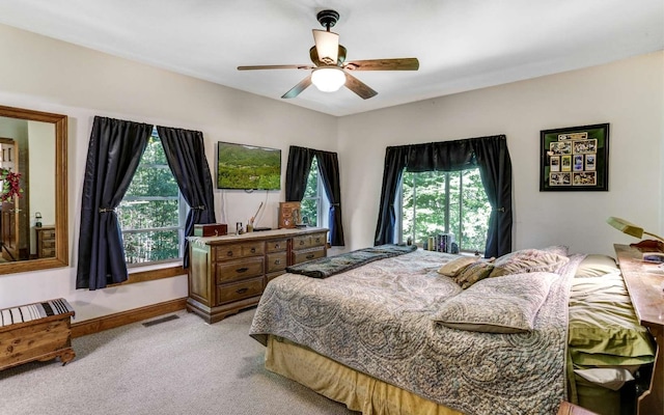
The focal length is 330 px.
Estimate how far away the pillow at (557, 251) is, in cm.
282.9
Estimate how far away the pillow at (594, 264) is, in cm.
237.3
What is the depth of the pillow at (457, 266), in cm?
257.4
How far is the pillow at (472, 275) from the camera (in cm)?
234.0
